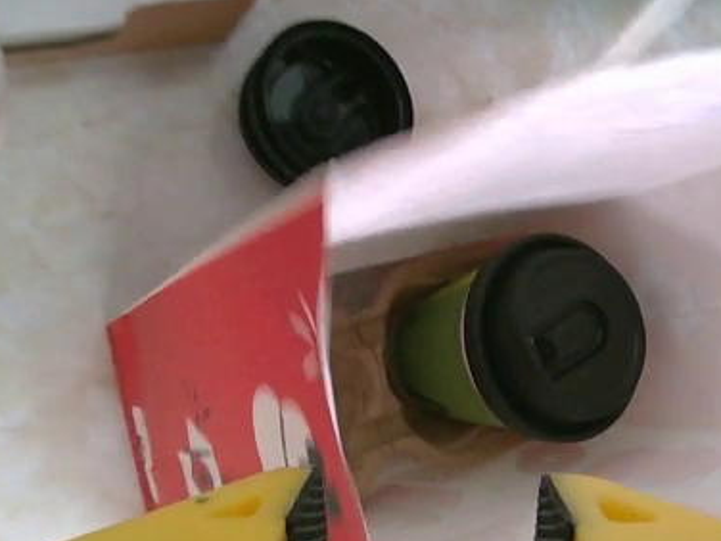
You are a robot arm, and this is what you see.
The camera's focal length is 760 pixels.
What's the distance between point (x=601, y=359) and point (x=353, y=154) in centimetres?

17.3

Is it the case that point (x=662, y=48) is closer to the camera than point (x=601, y=359)? (Y/N)

N.

How far does the camera sit from point (x=254, y=129) in centimetres?

36.4

What's the depth to point (x=372, y=388) in centimetres?

36.2

i need the depth for point (x=668, y=313)
Give it in centimetres.

30.6

Let me know the depth of point (x=246, y=169). Give it in centimetres.

39.3

